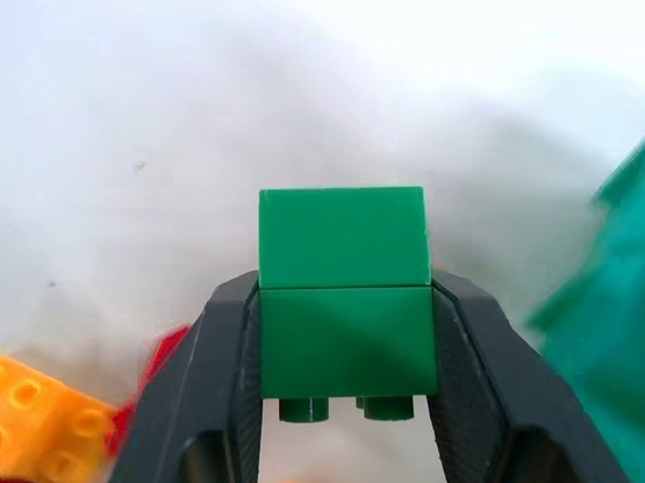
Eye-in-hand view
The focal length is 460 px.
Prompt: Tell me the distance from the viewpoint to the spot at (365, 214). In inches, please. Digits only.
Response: 3.5

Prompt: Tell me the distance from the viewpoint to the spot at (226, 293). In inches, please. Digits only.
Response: 3.3

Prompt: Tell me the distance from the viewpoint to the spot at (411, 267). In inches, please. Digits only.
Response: 3.4

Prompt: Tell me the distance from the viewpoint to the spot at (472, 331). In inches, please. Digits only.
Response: 2.7

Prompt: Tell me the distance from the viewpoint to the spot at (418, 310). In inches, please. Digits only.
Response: 3.3

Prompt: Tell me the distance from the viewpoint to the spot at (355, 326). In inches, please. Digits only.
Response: 3.3

